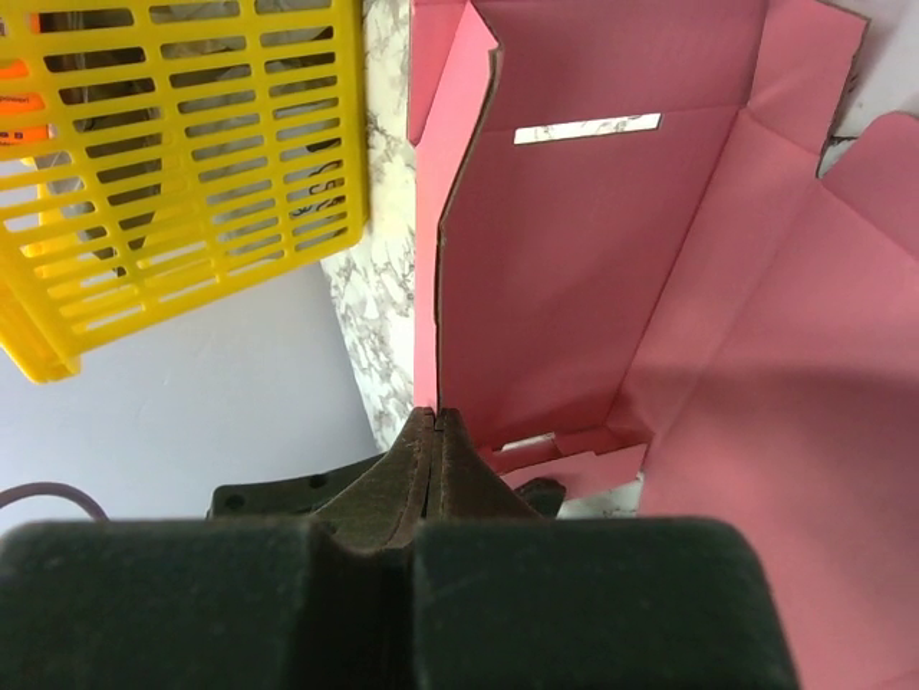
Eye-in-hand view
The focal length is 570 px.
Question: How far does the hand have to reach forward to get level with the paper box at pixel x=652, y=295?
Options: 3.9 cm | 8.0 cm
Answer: 3.9 cm

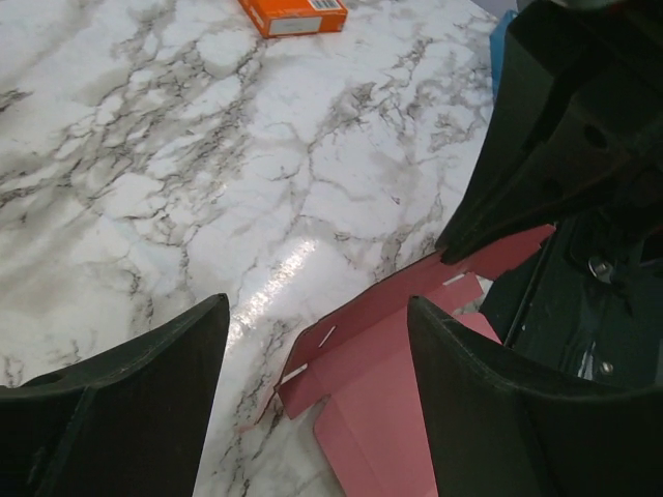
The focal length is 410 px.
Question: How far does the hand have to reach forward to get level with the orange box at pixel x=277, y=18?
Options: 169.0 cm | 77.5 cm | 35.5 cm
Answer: 35.5 cm

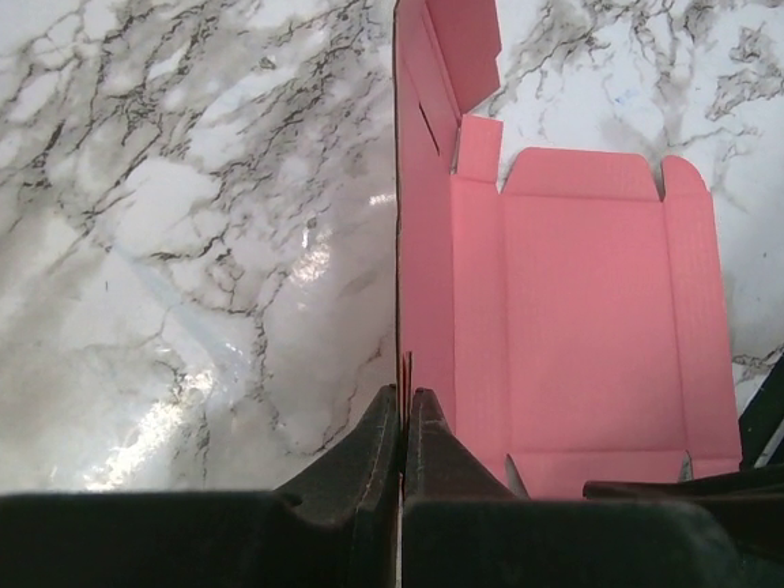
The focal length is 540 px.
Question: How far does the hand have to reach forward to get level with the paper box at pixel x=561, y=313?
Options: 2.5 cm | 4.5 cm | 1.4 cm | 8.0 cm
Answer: 8.0 cm

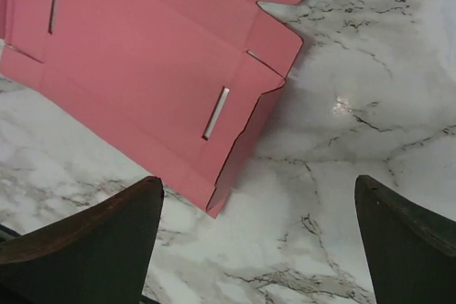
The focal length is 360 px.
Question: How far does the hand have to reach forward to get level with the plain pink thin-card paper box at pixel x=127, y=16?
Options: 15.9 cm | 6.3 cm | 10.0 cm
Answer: 10.0 cm

